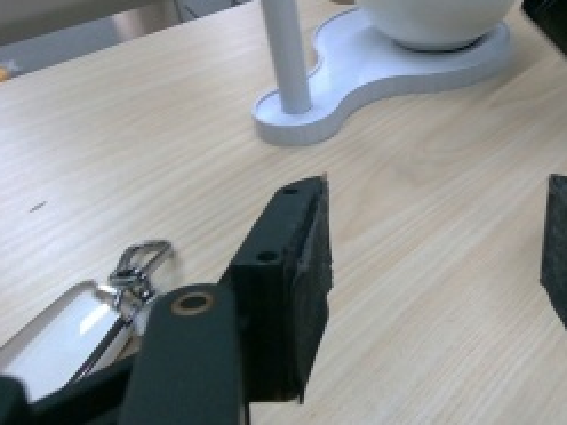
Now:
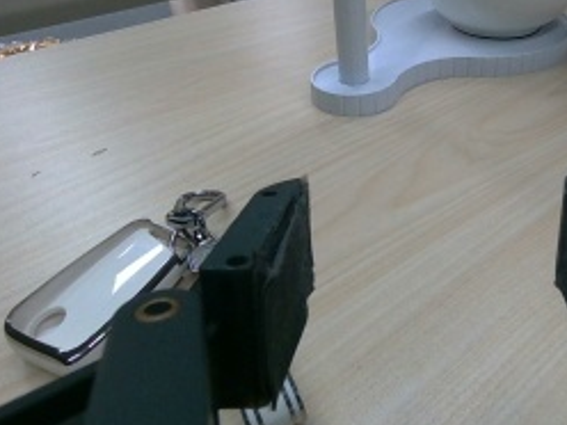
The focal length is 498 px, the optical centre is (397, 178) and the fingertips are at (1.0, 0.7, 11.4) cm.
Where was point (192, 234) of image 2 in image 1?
[138, 292]
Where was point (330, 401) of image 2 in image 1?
out of view
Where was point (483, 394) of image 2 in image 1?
out of view
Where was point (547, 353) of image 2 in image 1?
[493, 381]
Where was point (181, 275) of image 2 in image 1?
[129, 337]
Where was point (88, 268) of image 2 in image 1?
[35, 336]
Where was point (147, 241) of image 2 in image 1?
[91, 304]
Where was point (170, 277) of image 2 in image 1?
[118, 341]
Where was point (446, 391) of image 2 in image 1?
out of view
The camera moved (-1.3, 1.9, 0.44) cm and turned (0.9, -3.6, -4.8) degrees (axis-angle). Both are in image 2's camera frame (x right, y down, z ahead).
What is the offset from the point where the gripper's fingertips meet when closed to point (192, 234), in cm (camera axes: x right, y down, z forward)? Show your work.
In image 1: (138, 292)
Lens distortion: small
With the camera's turn undone = (138, 292) rotated by (-0.9, 3.6, 4.8) degrees = (167, 276)
Parallax in y = 276 - 234 = 42 px
Pixels from centre = 276 - 178 = 98 px
Depth = (focal length * move down - pixels from centre * move ahead) / parallax = (498 * 1.9 - 98 * 0.44) / 42 = (946.2 - 43.12) / 42 = 903.08 / 42 = 21.5 cm
Right of the camera = (x - centre x) * depth / focal length = (192 - 397) * 21.5 / 498 = -8.9 cm
Down from the camera = (y - centre y) * depth / focal length = (234 - 178) * 21.5 / 498 = 2.4 cm
From the fingertips = (right, down, depth) - fingertips = (-8.9, 2.4, 21.5) - (1.0, 0.7, 11.4) = (-9.9, 1.7, 10.1) cm
If I closed now, would that point be between the fingertips? no
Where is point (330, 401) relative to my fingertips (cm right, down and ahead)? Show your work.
In image 1: out of view, so can't triangulate
Depth ≈ 16.4 cm
Right of the camera = (x - centre x) * depth / focal length = (330 - 397) * 16.4 / 498 = -2.2 cm
Down from the camera = (y - centre y) * depth / focal length = (401 - 178) * 16.4 / 498 = 7.3 cm
From the fingertips = (right, down, depth) - fingertips = (-2.2, 7.3, 16.4) - (1.0, 0.7, 11.4) = (-3.2, 6.6, 5.0) cm
If I closed now, would that point be between the fingertips? no
